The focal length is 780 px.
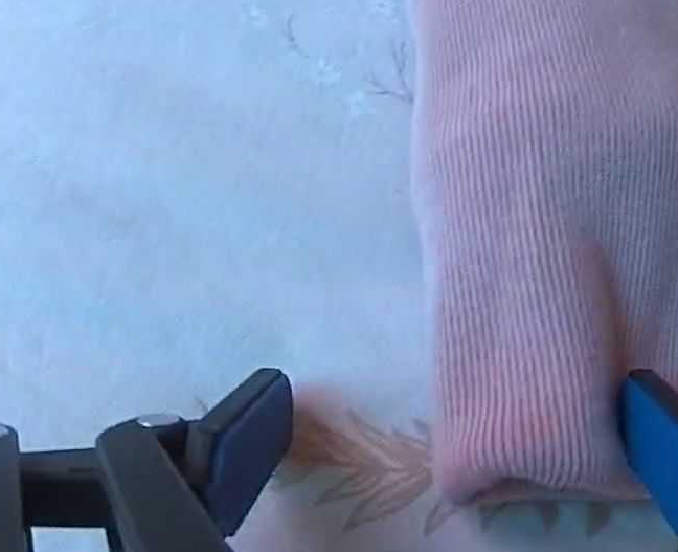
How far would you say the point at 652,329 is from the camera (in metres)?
0.16

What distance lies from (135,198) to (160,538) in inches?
4.90

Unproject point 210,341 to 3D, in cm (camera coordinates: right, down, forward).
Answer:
(-2.8, 1.5, 17.0)

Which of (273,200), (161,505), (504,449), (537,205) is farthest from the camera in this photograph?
(273,200)

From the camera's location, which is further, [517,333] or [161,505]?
[517,333]

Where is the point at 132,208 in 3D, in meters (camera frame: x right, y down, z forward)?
(-0.051, -0.016, 0.186)

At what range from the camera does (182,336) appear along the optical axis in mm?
169

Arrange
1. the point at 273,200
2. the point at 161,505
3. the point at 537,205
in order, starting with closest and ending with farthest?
the point at 161,505, the point at 537,205, the point at 273,200

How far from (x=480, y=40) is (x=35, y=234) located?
118 mm

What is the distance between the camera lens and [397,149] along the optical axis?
0.21 meters

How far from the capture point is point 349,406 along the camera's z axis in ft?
0.54

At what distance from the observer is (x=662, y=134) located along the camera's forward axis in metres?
0.17

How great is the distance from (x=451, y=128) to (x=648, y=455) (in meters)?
0.09

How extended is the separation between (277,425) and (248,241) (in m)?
0.06

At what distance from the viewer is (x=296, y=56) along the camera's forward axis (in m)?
0.23

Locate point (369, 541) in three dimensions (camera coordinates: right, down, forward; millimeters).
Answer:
(5, 53, 149)

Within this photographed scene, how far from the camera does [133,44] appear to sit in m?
0.22

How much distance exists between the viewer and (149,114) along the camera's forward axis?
205mm

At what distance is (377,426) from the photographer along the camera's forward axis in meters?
0.16

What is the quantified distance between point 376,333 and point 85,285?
68mm

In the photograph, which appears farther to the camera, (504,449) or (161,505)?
(504,449)

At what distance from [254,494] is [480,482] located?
43mm

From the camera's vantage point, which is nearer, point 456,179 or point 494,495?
point 494,495
